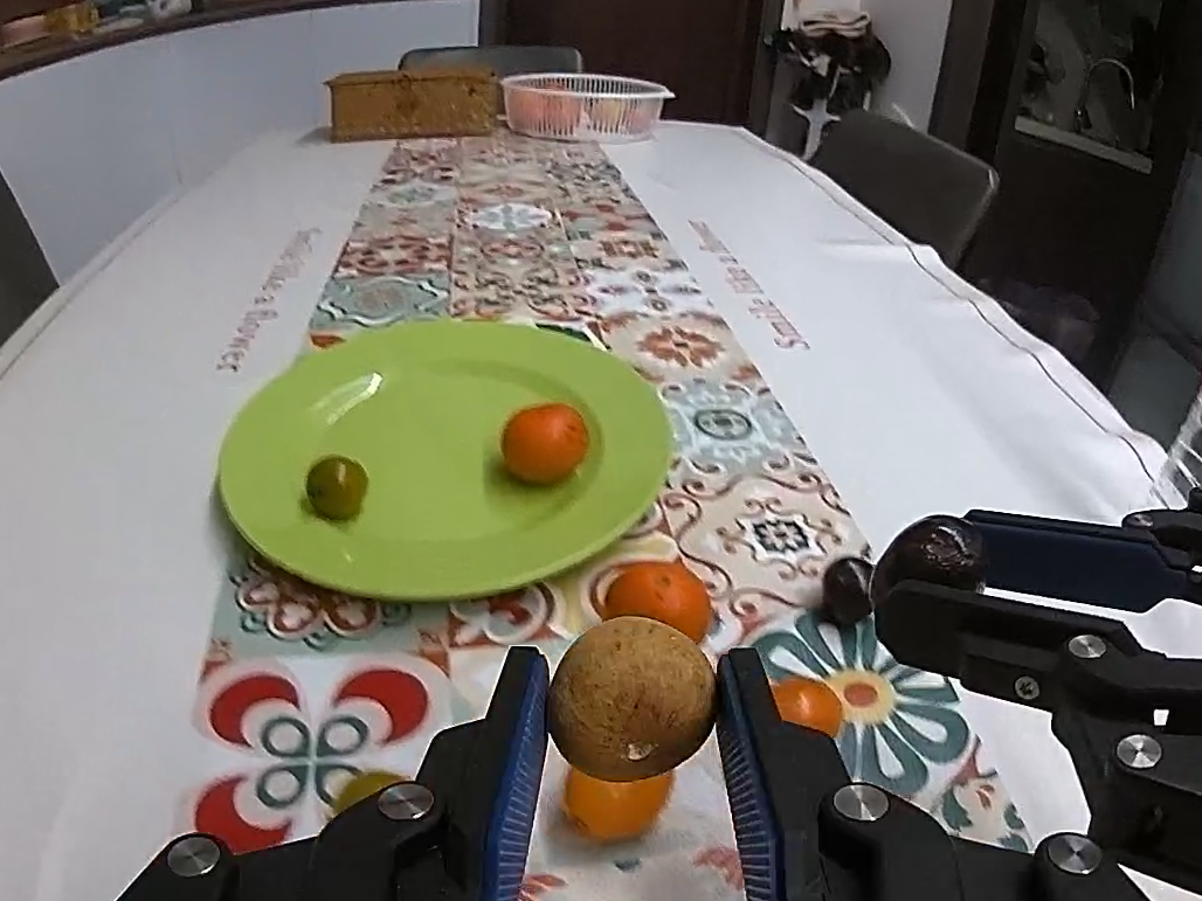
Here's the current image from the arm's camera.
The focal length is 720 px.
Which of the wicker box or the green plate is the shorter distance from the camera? the green plate
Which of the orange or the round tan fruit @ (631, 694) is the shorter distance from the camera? the round tan fruit
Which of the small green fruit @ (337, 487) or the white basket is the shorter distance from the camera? the small green fruit
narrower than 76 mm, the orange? yes
